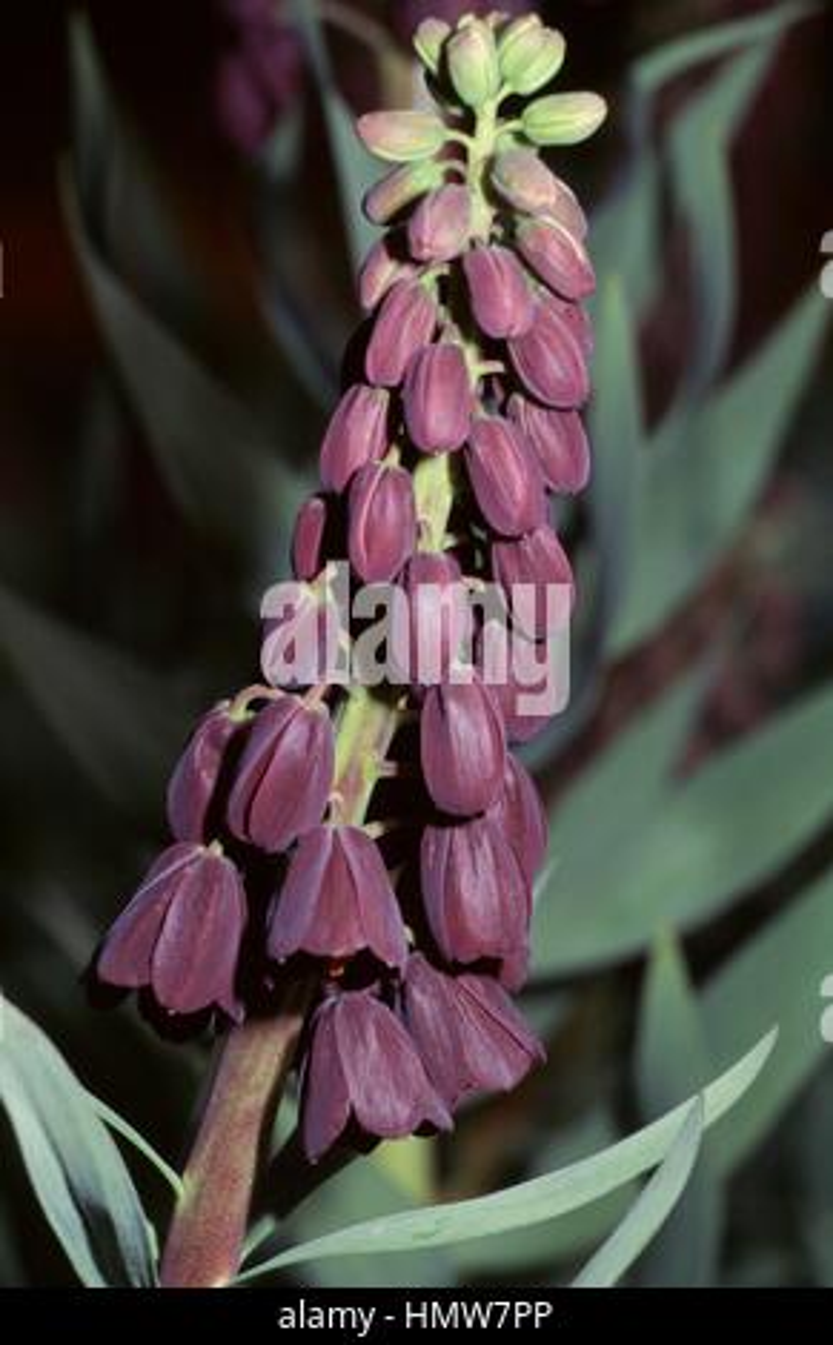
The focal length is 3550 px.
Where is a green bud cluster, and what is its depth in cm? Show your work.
Location: (488, 90)
Opposite edges: (359, 124), (602, 98)
Size in pixels = sqrt((602 - 359)^2 + (124 - 98)^2) = 244 px
True size ≈ 3.2 cm
Depth = focal length * true size / size in pixels = 3550 * 3.2 / 244 = 46.6 cm
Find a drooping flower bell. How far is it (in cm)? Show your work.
Location: (473, 891)
Opposite edges: (456, 822), (493, 960)
Size in pixels = sqrt((493 - 456)^2 + (960 - 822)^2) = 143 px
True size ≈ 1.9 cm
Depth = focal length * true size / size in pixels = 3550 * 1.9 / 143 = 47.2 cm
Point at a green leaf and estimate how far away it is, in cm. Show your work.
Location: (525, 1194)
Opposite edges: (239, 1280), (771, 1045)
Size in pixels = sqrt((771 - 239)^2 + (1280 - 1045)^2) = 582 px
True size ≈ 7.8 cm
Depth = focal length * true size / size in pixels = 3550 * 7.8 / 582 = 47.6 cm
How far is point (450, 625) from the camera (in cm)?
45.8
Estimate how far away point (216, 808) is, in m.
0.481
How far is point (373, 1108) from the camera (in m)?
0.473
